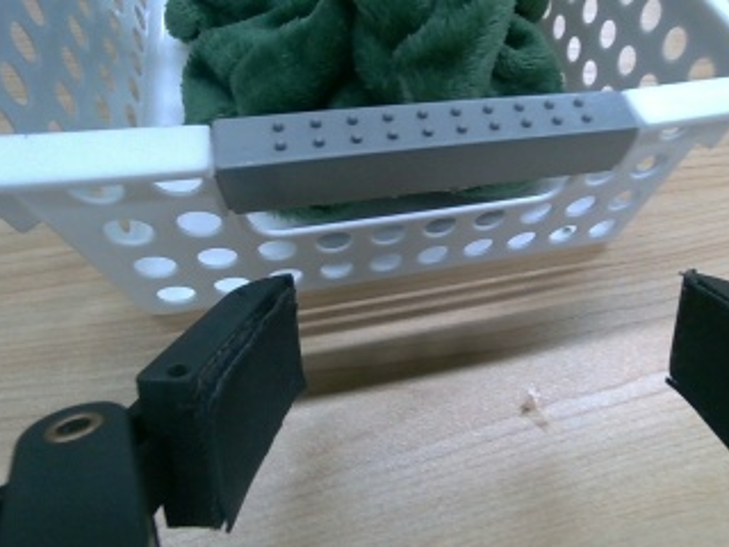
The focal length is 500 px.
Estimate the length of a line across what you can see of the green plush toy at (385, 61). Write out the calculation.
True size ≈ 12.4 cm
Edges: (190, 61), (554, 61)
Size in pixels = 554 - 190 = 364 px
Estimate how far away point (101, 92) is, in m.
0.147
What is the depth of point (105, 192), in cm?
9.4
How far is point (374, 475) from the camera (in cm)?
12.9
